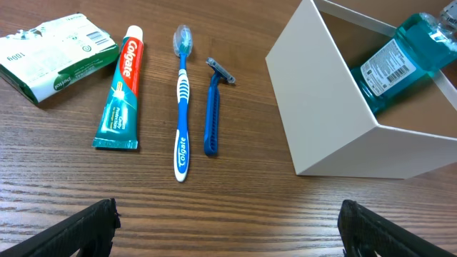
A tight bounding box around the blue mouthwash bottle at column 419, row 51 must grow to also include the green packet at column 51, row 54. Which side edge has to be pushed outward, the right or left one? Left
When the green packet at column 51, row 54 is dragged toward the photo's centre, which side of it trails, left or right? Left
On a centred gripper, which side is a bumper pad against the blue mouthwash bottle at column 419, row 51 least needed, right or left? Left
